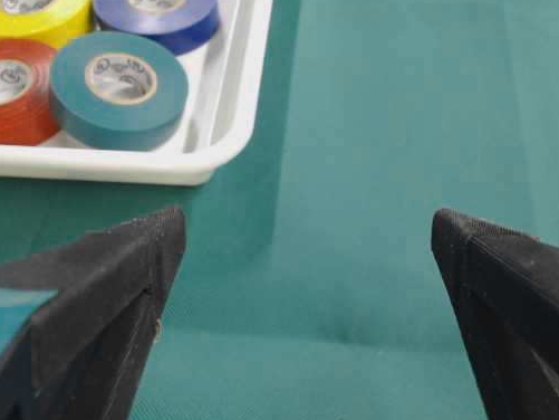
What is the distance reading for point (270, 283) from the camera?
1.065 feet

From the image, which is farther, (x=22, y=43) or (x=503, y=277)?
(x=22, y=43)

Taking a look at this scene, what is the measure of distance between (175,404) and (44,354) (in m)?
0.20

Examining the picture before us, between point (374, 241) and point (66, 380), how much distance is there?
228 mm

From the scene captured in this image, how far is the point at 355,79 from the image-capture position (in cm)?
41.5

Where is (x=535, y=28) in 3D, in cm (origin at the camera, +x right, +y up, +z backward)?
(16.2, 11.5, -44.4)

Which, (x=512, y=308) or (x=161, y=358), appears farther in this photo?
(x=161, y=358)

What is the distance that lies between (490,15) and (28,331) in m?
0.42

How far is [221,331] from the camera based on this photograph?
1.015ft

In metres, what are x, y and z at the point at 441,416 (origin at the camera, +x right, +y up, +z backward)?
(0.065, -0.082, -0.285)

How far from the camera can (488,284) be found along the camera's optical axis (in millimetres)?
130

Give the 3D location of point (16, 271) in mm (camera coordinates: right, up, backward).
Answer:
(-43, -10, -115)

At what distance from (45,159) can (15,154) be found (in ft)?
0.05

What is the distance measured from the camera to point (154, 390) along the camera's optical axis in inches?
11.50

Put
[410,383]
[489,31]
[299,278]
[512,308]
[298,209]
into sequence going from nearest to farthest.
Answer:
[512,308] < [410,383] < [299,278] < [298,209] < [489,31]

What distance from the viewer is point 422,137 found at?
15.13 inches

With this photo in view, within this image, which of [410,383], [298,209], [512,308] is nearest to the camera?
[512,308]

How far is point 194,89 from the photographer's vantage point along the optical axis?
1.338ft

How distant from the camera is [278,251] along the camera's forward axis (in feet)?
1.10

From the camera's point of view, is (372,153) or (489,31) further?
(489,31)

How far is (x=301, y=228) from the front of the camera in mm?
345

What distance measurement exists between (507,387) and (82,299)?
0.247ft

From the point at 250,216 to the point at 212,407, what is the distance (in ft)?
0.32
